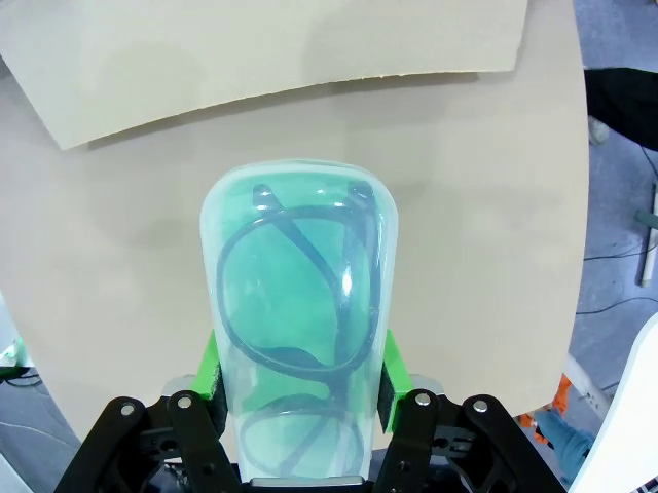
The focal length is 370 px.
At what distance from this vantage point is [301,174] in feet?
0.34

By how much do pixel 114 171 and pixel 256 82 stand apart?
0.14m

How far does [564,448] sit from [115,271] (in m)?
1.60

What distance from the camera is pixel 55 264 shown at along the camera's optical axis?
283mm

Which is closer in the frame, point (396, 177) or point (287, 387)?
point (287, 387)

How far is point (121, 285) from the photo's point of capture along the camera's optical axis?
0.29 metres

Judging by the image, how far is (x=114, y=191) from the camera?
26.3cm

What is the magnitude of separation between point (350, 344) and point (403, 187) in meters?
0.18

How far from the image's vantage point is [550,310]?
320 millimetres

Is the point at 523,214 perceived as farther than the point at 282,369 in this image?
Yes

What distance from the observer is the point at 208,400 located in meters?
0.10

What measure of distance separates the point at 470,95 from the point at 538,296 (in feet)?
0.64

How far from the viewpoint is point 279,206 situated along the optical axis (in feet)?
0.34

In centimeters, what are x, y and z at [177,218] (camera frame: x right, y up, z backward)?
(-11.9, 2.8, -27.3)

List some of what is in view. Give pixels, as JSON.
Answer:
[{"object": "mint green translucent glasses case", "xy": [299, 298]}]

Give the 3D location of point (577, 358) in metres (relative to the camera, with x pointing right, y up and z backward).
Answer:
(1.215, -0.515, -1.486)

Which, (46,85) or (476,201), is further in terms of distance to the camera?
(476,201)

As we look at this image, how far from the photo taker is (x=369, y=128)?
0.840 feet
